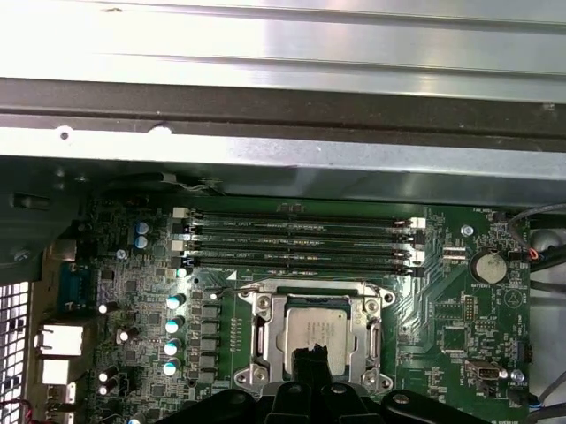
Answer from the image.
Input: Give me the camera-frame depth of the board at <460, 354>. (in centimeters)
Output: about 22.9 cm
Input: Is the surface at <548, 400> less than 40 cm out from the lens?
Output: yes
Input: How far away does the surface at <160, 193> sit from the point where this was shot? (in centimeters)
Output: about 23.2 cm
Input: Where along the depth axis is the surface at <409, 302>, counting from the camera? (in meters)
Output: about 0.231 m
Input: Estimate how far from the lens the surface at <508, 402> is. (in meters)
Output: about 0.228 m
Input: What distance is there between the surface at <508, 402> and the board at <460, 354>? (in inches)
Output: about 1.7 in
